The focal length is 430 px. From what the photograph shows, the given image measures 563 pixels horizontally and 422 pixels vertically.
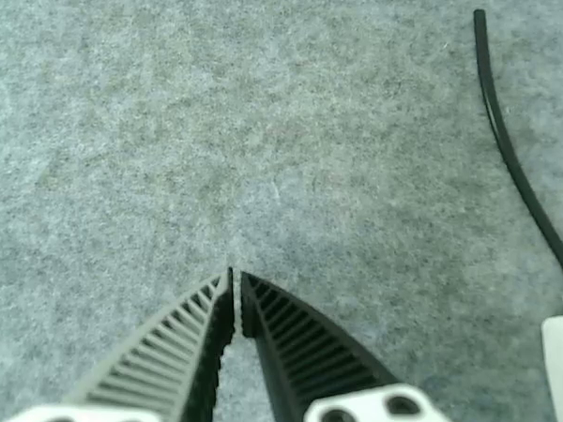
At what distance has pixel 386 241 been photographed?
0.176m

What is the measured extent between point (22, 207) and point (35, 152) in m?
0.025

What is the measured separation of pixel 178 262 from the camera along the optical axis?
0.171 meters

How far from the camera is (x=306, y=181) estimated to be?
0.181 meters

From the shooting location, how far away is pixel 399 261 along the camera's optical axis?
17.4 centimetres

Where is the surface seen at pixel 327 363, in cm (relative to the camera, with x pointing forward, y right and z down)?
(8.5, 0.9, 3.0)

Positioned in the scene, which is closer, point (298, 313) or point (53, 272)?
point (298, 313)

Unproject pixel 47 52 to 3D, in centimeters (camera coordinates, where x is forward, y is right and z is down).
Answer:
(19.7, -10.9, -7.4)

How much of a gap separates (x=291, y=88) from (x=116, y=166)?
84 mm

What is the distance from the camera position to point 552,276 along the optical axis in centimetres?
17.2

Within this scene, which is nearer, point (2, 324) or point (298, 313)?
point (298, 313)

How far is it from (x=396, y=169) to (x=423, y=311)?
0.059 metres

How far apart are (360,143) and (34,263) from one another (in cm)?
14.4

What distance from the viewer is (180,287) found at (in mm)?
167

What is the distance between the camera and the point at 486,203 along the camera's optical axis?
18.0 cm

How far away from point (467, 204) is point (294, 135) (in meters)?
0.078

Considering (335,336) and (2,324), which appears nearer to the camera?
(335,336)

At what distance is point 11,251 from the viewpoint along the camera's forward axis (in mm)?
172

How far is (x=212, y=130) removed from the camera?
0.186 metres

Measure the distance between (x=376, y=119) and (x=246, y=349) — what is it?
0.365 ft

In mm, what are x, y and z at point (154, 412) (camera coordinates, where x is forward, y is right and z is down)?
(75, -22, 35)
